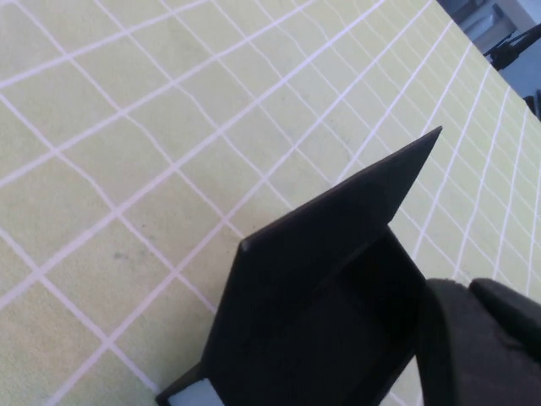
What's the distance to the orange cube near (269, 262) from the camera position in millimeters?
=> not in the image
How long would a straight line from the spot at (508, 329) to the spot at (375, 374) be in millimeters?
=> 195 mm
